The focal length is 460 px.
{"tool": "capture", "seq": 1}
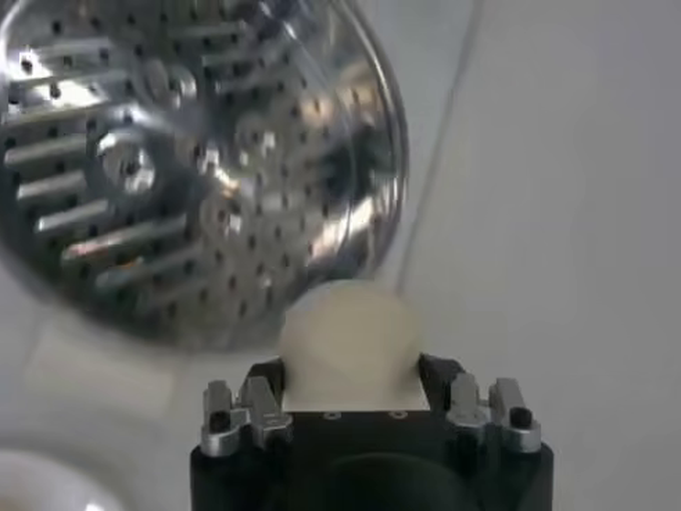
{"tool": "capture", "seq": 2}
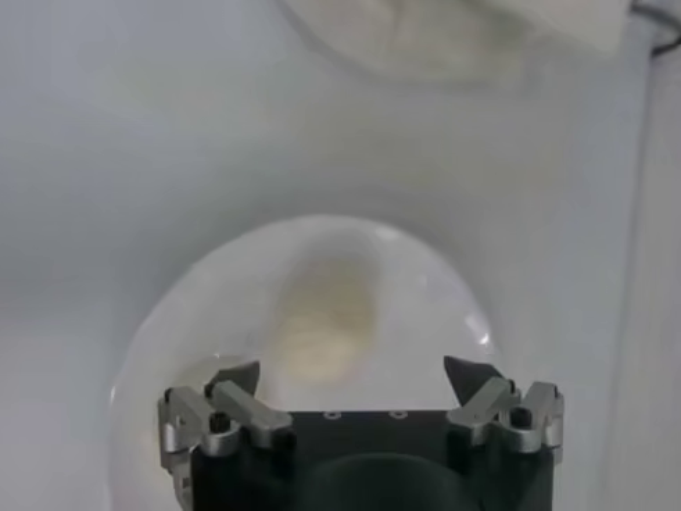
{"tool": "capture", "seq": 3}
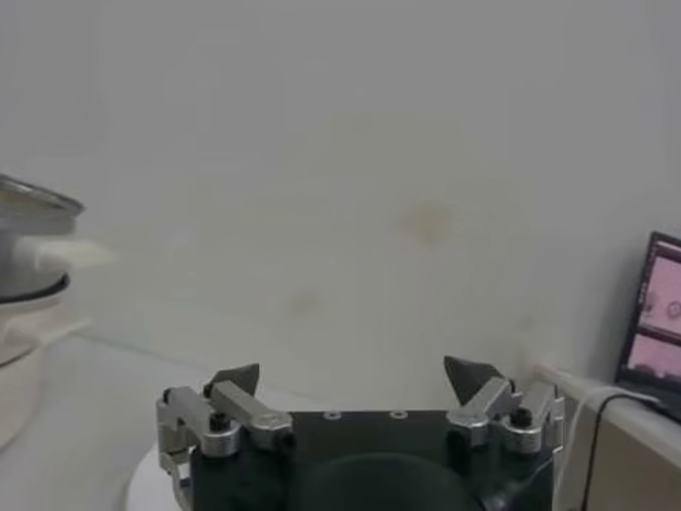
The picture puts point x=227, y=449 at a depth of 14.1 cm.
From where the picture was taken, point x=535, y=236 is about 74.0 cm away.
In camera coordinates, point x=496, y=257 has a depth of 73.8 cm.
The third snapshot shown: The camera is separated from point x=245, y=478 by 13.1 cm.
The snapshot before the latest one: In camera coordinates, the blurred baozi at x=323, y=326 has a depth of 35.7 cm.
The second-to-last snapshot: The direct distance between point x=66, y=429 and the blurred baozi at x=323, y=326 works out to 19.1 cm.
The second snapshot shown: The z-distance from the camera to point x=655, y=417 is 47.3 cm.
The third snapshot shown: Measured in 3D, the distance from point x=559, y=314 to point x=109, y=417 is 67.6 cm.
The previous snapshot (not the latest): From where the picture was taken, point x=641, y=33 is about 47.9 cm away.
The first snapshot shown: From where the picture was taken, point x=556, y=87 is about 65.3 cm away.
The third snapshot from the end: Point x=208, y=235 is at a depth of 34.7 cm.
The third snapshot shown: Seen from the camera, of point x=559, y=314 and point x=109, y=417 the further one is point x=559, y=314.
